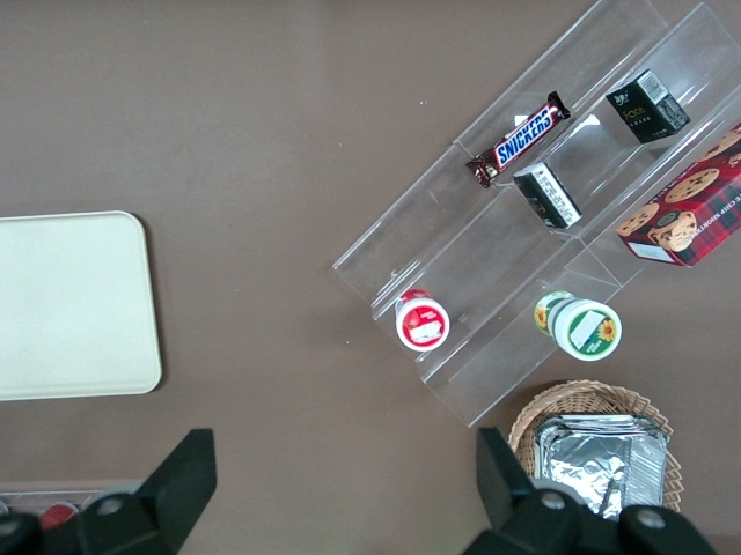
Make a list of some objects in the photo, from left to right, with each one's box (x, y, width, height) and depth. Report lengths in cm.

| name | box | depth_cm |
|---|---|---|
| clear plastic tray | [335, 1, 406, 425] | 61.9 |
| chocolate bar | [467, 91, 104, 97] | 49.8 |
| brown wicker basket | [508, 380, 176, 132] | 63.1 |
| chocolate bar | [513, 163, 69, 66] | 42.8 |
| white green bottle | [534, 291, 88, 70] | 38.9 |

